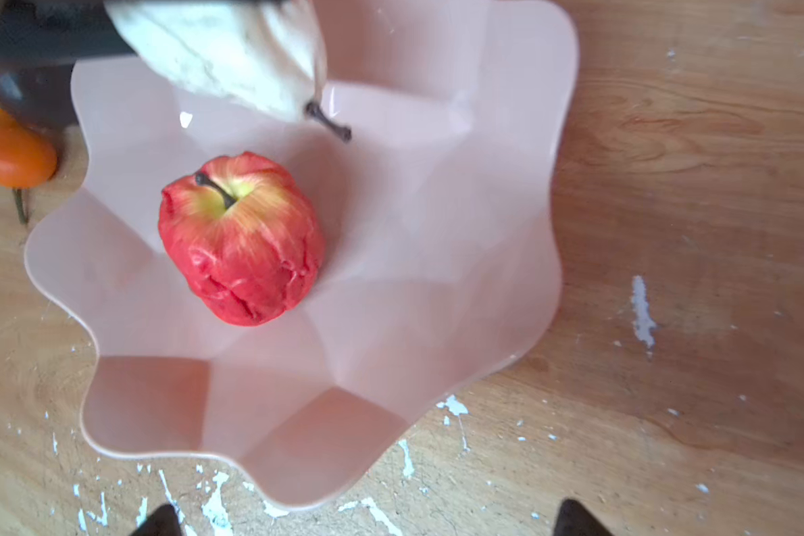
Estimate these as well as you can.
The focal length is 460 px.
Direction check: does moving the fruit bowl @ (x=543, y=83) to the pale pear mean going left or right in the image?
left

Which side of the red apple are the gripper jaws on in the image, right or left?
right

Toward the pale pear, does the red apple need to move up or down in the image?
up

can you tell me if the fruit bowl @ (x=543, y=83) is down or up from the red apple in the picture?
up

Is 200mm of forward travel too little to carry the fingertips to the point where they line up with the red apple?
no

